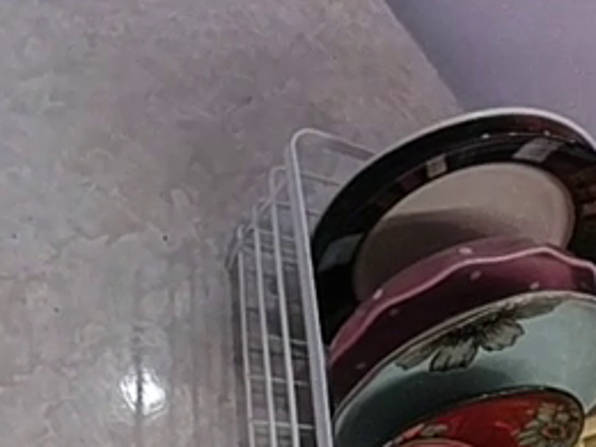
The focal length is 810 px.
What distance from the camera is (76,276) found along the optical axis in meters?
0.49

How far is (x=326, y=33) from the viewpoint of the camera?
781 millimetres

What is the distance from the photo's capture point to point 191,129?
1.998 ft

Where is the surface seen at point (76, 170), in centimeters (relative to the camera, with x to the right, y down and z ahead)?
(-14.8, -3.6, 52.8)

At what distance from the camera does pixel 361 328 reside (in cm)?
44.3

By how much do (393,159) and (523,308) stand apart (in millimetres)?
111

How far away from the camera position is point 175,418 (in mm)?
479

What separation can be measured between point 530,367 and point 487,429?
1.84 inches

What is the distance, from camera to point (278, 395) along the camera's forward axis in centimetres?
52.8

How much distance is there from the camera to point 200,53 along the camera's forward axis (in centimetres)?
65.9

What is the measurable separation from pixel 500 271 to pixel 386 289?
0.218 ft

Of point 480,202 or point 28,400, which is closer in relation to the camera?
point 28,400

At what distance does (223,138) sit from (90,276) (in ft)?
0.58

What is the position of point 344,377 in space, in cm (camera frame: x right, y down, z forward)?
(2.7, 8.6, 45.1)

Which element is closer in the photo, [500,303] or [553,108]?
[500,303]

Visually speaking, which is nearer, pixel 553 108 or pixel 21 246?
pixel 21 246

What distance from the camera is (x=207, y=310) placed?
0.53m

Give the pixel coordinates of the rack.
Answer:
(276,441)
